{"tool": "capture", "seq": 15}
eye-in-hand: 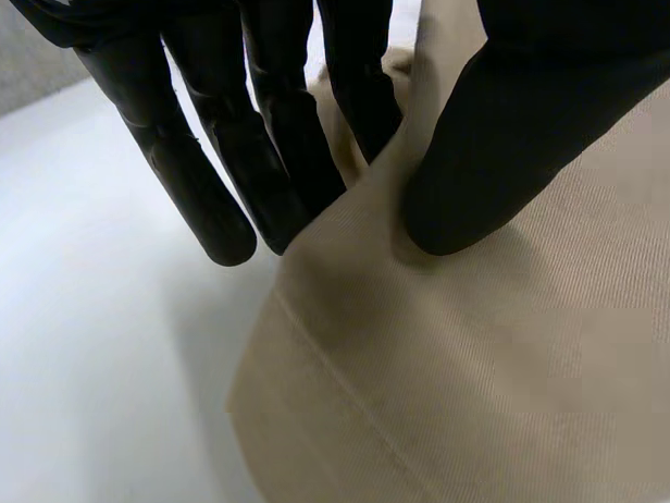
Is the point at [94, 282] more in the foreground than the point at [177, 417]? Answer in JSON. {"value": false}
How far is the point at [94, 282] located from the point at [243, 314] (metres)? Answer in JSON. {"value_m": 0.093}
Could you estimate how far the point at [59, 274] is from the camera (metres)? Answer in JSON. {"value_m": 0.225}
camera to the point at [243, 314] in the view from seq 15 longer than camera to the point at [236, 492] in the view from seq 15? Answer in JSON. {"value": true}
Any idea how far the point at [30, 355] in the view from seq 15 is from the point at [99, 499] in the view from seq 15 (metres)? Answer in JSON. {"value_m": 0.086}
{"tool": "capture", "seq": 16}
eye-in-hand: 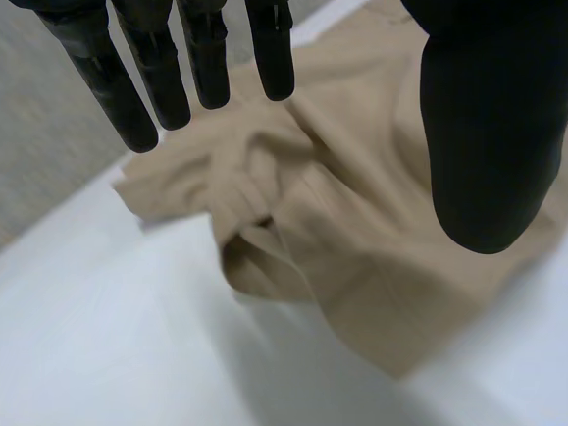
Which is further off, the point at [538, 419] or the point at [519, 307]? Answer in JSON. {"value": "point at [519, 307]"}
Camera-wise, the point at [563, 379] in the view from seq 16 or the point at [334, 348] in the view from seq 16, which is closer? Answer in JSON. {"value": "point at [563, 379] in the view from seq 16"}
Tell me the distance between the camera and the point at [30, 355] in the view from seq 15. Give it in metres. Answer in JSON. {"value_m": 0.185}
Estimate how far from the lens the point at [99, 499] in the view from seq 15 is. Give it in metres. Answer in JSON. {"value_m": 0.132}
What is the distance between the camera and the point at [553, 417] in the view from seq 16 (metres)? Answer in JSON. {"value_m": 0.153}
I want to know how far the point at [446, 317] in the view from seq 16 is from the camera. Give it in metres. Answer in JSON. {"value_m": 0.185}
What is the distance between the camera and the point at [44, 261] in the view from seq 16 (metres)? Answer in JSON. {"value_m": 0.496}
